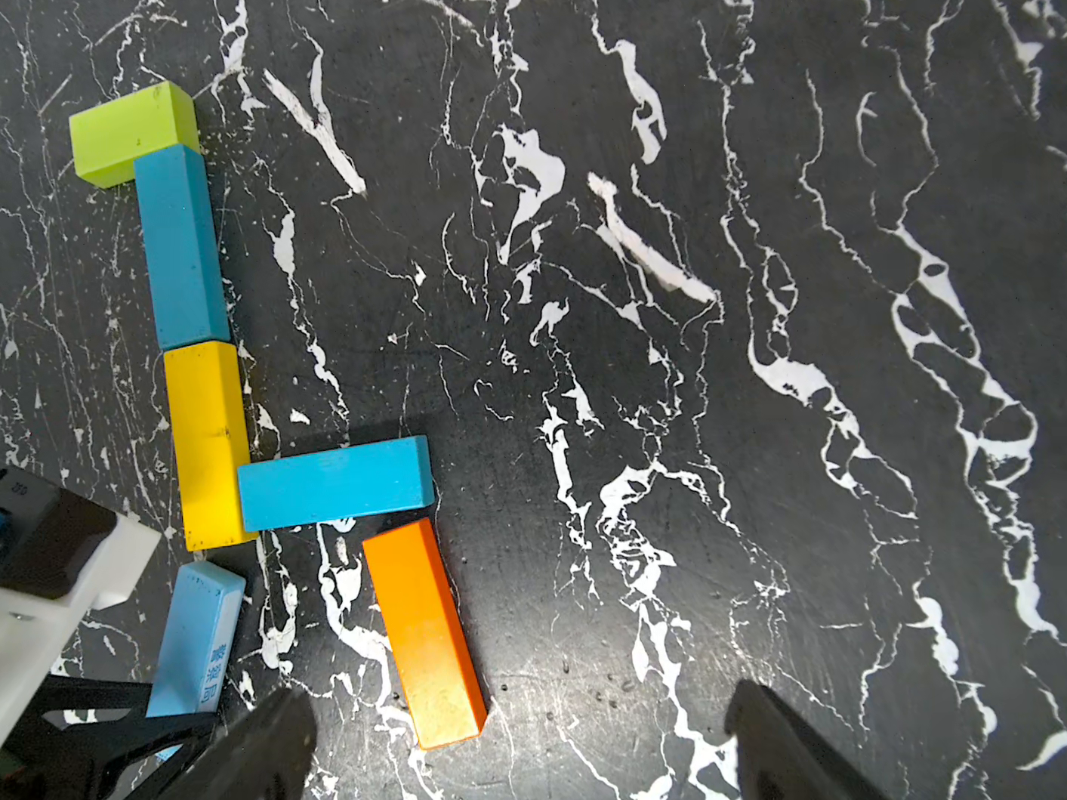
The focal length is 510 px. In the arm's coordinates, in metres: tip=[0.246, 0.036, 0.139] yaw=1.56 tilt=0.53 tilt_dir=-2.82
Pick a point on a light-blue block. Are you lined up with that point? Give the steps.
Light-blue block: at (359, 480)
Spot straight below the gripper: (580, 557)
Error right in the picture ≈ -0.096 m
Error up in the picture ≈ 0.030 m
Picture right, in the arm's axes = (cos(yaw), sin(yaw)) = (cos(1.56), sin(1.56)) = (0.011, 1.000)
Picture up, in the arm's axes = (-sin(yaw), cos(yaw)) = (-1.000, 0.011)
Move = error right · picture right + error up · picture up = -0.096 · (0.011, 1.000) + 0.030 · (-1.000, 0.011) = (-0.031, -0.096) m
Target = tip + move = (0.246, 0.036) + (-0.031, -0.096) = (0.215, -0.060) m
Distance to move = √((-0.031)² + (-0.096)²) = 0.101 m
Lined up (within 0.02 m)? 0.101 ≥ 0.02, so no
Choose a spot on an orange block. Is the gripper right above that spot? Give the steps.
Orange block: at (405, 562)
Spot straight below the gripper: (580, 557)
Error right in the picture ≈ -0.076 m
Error up in the picture ≈ -0.003 m
Picture right, in the arm's axes = (cos(yaw), sin(yaw)) = (cos(1.56), sin(1.56)) = (0.011, 1.000)
Picture up, in the arm's axes = (-sin(yaw), cos(yaw)) = (-1.000, 0.011)
Move = error right · picture right + error up · picture up = -0.076 · (0.011, 1.000) + (-0.003) · (-1.000, 0.011) = (0.002, -0.076) m
Target = tip + move = (0.246, 0.036) + (0.002, -0.076) = (0.248, -0.040) m
Distance to move = √(0.002² + (-0.076)²) = 0.076 m
Lined up (within 0.02 m)? 0.076 ≥ 0.02, so no
